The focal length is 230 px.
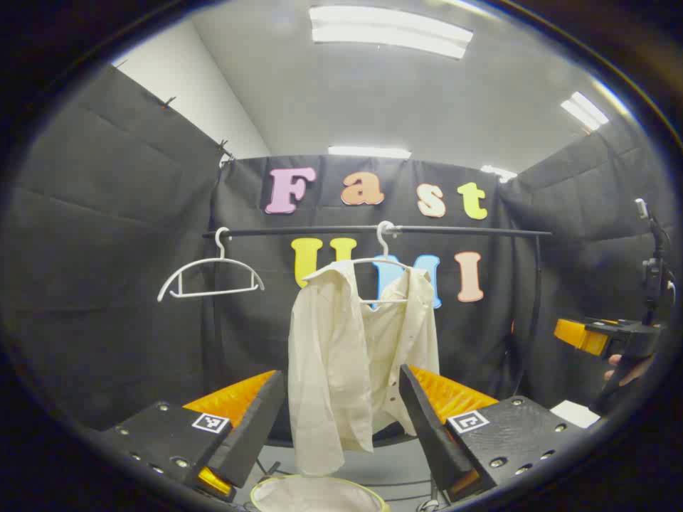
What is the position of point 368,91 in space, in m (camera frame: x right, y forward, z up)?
(0.268, 1.667, 1.850)

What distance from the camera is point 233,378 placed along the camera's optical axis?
0.99 m

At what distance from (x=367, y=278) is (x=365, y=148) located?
223.7cm

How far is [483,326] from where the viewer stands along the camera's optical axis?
1092mm

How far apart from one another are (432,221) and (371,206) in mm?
335

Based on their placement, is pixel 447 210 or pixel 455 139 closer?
pixel 447 210

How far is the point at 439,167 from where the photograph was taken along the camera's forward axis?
1.16 m

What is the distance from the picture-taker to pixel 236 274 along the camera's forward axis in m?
1.10

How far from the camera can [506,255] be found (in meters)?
1.09

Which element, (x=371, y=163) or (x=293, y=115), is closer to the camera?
(x=371, y=163)

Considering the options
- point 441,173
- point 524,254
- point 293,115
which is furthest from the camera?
point 293,115

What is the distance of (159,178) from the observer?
0.81m

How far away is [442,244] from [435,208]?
0.741ft

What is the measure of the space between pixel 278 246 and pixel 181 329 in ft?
2.32

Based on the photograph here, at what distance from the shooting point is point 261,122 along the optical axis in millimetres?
2223

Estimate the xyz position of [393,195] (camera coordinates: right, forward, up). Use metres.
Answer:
(0.270, 1.130, 0.362)

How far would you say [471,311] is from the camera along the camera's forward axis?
3.688ft
